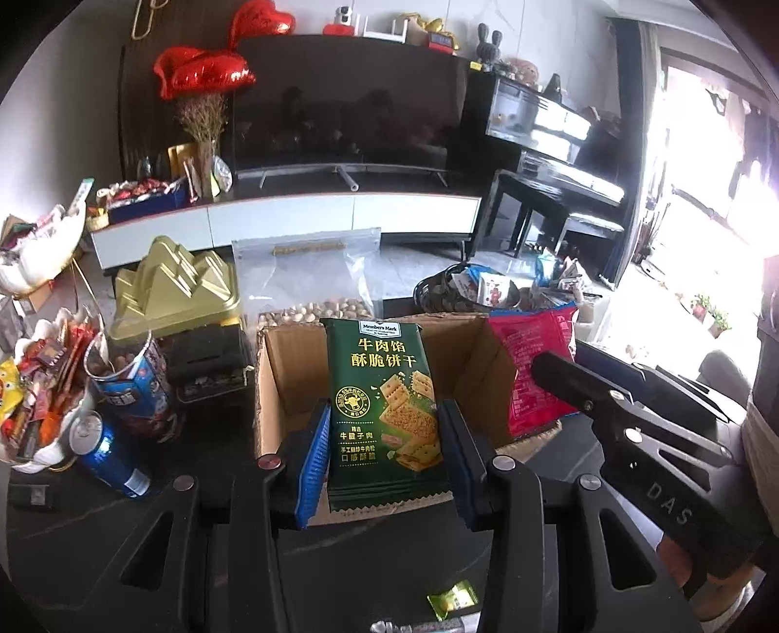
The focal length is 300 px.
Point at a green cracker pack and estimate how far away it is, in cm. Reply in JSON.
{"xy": [385, 447], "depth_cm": 10.6}
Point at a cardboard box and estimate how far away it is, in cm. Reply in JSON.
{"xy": [472, 370], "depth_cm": 34.3}
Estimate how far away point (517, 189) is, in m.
1.653
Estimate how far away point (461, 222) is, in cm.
145.1
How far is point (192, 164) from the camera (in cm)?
98.0
